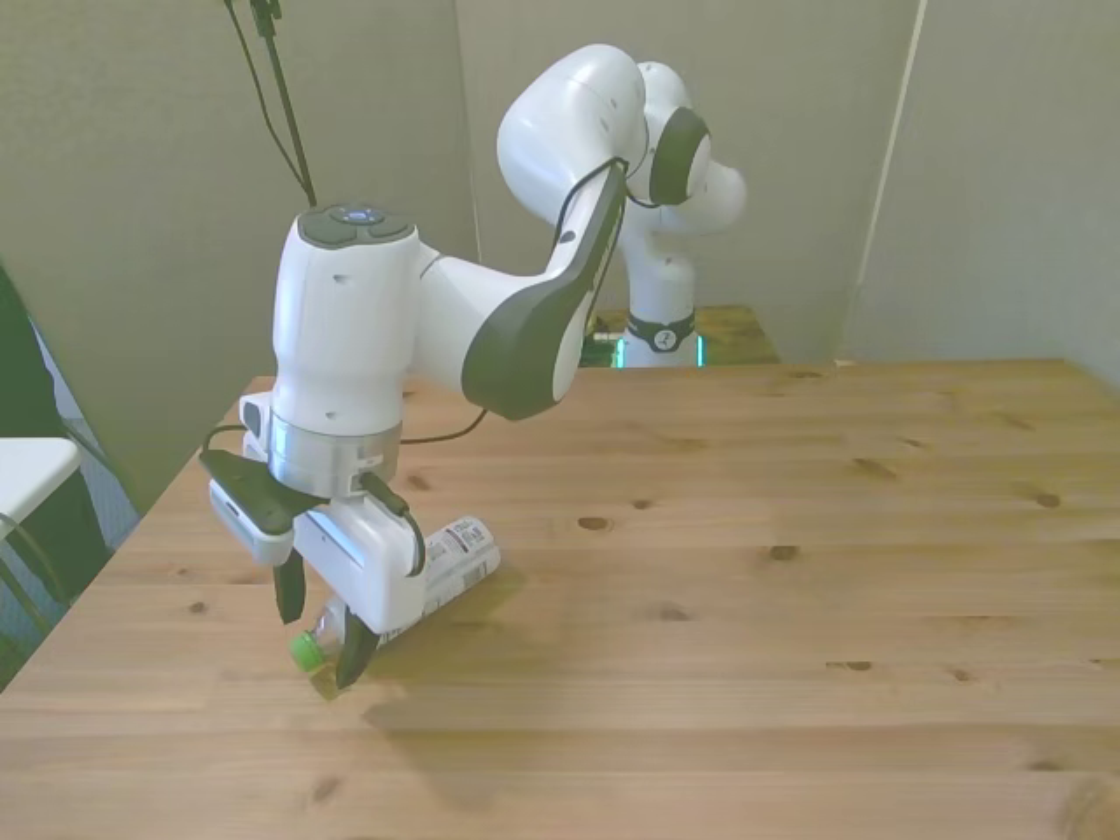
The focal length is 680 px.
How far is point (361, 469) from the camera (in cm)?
45.2
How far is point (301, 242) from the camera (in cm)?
39.5
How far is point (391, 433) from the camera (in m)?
0.460
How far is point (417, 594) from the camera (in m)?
0.462
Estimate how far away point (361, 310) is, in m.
0.401
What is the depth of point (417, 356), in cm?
48.2
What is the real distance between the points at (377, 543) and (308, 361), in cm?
12.0
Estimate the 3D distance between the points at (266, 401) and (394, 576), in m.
0.160
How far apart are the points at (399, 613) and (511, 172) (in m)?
0.387
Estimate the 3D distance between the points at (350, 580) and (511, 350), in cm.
18.7
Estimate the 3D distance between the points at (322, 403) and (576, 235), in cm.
23.1
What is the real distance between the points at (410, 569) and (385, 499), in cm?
5.0
